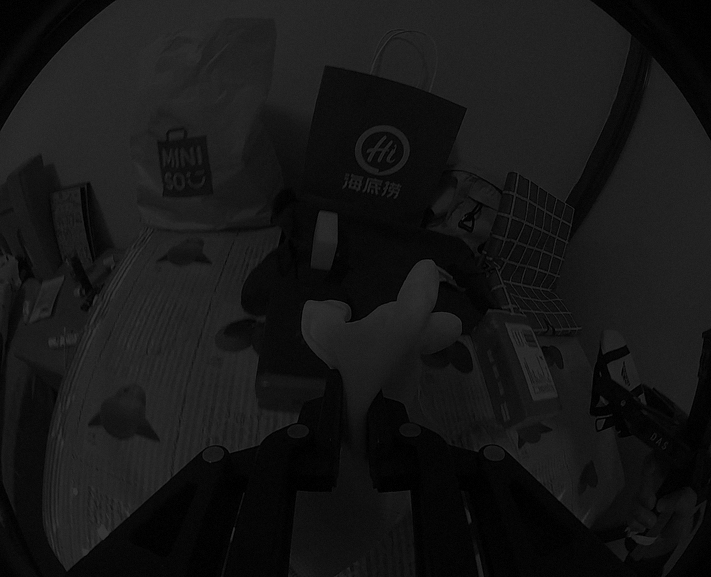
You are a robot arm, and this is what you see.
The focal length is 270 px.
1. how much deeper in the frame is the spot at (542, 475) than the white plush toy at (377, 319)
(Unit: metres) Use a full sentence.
The camera's distance to the spot at (542, 475) is greater than its distance to the white plush toy at (377, 319) by 0.118 metres.
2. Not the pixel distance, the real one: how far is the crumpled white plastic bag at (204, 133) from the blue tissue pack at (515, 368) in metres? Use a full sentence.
The Euclidean distance from the crumpled white plastic bag at (204, 133) to the blue tissue pack at (515, 368) measures 0.467 metres.
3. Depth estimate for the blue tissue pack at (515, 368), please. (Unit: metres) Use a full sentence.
Along the camera's viewing axis, the blue tissue pack at (515, 368) is 0.280 metres out.
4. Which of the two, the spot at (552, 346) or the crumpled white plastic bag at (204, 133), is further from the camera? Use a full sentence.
Of the pair the spot at (552, 346) and the crumpled white plastic bag at (204, 133), the one farther out is the spot at (552, 346).
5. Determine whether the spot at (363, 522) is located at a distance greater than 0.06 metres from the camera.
yes
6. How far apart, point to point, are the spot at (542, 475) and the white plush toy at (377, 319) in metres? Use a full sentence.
Measured in 3D, the distance from the spot at (542, 475) to the white plush toy at (377, 319) is 0.347 metres.
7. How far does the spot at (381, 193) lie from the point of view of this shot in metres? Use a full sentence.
In camera coordinates, the spot at (381, 193) has a depth of 0.427 metres.
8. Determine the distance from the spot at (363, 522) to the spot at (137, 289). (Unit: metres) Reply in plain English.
Straight-line distance, the spot at (363, 522) to the spot at (137, 289): 0.362 metres.
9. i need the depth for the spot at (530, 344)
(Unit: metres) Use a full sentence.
The picture puts the spot at (530, 344) at a depth of 0.313 metres.
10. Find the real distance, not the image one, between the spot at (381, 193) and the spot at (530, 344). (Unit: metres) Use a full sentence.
The spot at (381, 193) and the spot at (530, 344) sit about 0.330 metres from each other.
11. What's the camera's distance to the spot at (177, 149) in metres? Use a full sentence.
The spot at (177, 149) appears at a camera distance of 0.247 metres.
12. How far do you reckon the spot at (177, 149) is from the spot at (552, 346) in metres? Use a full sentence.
distance from the spot at (177, 149) to the spot at (552, 346) is roughly 0.681 metres
